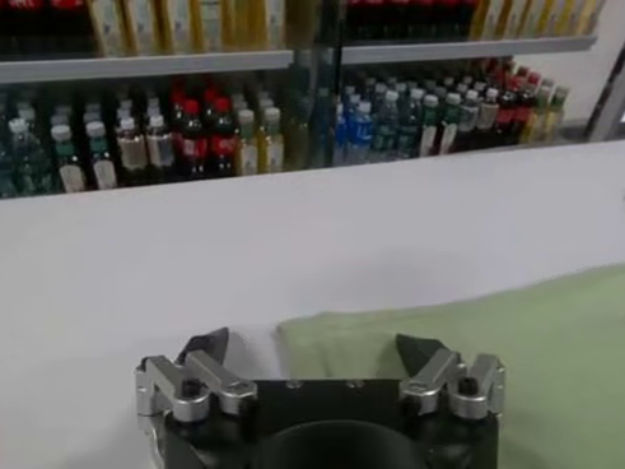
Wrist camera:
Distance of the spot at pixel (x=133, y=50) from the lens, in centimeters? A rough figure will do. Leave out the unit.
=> 89
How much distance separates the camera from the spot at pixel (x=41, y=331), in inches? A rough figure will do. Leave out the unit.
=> 9
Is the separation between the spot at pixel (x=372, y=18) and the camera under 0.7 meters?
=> No.
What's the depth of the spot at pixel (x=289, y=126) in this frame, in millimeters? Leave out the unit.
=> 1103
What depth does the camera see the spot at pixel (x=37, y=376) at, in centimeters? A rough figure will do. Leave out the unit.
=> 20
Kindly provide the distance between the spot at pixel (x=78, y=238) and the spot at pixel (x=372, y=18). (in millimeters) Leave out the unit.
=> 991
